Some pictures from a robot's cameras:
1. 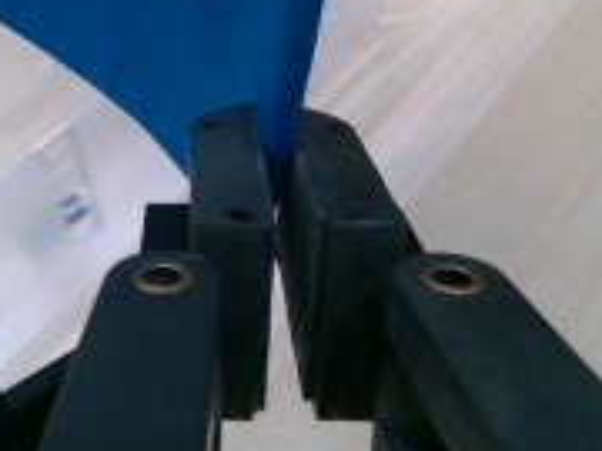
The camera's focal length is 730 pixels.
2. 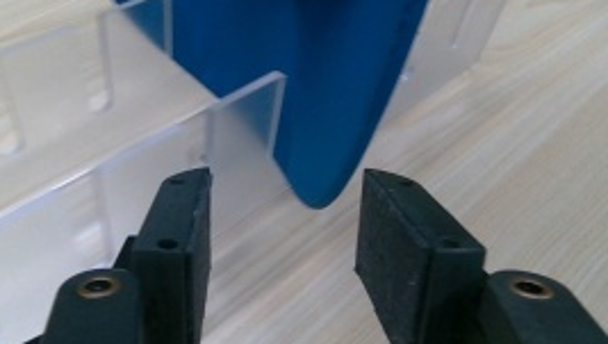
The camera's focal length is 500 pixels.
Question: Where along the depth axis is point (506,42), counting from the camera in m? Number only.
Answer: 0.311

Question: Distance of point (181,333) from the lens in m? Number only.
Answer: 0.079

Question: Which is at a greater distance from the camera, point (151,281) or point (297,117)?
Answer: point (297,117)

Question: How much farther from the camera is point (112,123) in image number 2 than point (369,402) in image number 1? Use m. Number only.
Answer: 0.118

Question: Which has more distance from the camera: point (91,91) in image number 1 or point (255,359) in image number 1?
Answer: point (91,91) in image number 1

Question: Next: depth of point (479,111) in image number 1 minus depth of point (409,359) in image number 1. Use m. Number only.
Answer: 0.188

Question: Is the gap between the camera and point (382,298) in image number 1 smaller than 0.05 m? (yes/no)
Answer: No

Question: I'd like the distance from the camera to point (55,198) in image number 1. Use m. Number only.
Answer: 0.187

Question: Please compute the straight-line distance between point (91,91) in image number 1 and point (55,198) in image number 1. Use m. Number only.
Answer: 0.092

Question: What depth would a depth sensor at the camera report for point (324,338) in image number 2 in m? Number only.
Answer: 0.173

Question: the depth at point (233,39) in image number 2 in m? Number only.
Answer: 0.185

